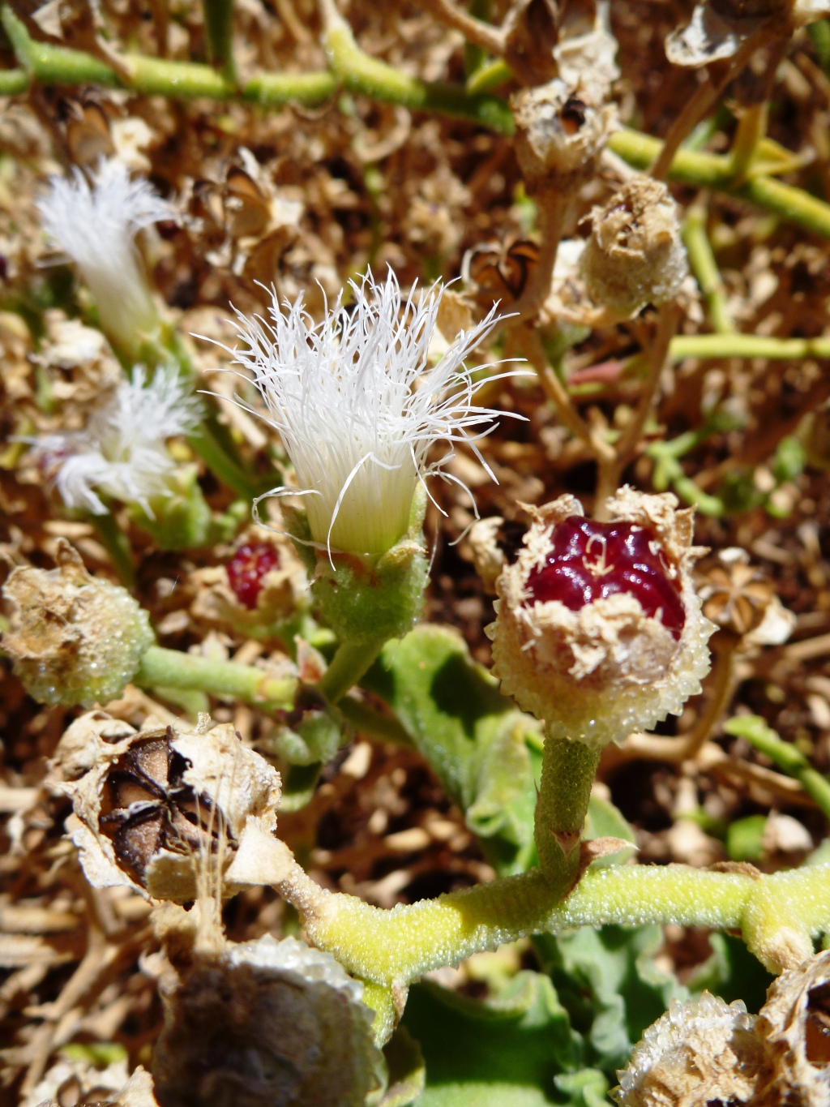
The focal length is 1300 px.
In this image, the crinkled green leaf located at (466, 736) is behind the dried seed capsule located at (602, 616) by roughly 25mm.
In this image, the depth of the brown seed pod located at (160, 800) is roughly 60mm.
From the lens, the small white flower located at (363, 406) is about 66mm away.
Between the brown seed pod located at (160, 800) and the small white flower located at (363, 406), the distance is 22mm.
